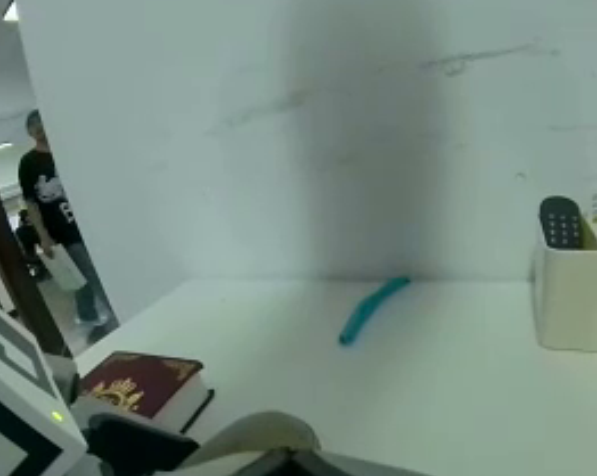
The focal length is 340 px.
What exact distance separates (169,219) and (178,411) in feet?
1.54

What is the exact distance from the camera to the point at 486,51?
35.1 cm

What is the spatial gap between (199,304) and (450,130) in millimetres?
468

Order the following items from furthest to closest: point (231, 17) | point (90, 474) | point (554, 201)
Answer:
point (231, 17), point (554, 201), point (90, 474)

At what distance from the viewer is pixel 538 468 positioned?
0.576 feet

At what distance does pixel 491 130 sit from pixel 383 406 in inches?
13.06

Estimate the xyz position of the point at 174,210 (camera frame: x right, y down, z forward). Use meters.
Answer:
(-0.246, -0.058, 0.668)

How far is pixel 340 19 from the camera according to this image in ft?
1.36

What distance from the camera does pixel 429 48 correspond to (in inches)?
14.96

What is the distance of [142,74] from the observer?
58.8 centimetres

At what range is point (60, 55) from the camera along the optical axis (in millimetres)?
680

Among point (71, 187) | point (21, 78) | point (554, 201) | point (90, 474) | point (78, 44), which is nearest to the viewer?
point (90, 474)

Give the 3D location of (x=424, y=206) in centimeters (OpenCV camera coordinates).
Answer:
(16.6, -4.4, 44.4)

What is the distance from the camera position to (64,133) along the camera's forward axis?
764mm

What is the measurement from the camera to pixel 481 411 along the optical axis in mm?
239

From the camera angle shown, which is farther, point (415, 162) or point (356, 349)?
point (415, 162)

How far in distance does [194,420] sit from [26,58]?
40.49 inches

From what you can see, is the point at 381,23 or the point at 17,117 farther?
the point at 17,117

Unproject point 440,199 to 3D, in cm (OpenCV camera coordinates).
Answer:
(18.3, -5.3, 43.1)

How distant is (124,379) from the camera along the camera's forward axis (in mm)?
316

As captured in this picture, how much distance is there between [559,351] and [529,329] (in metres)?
0.04

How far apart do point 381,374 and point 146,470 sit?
224 millimetres

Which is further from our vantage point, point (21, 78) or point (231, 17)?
point (21, 78)
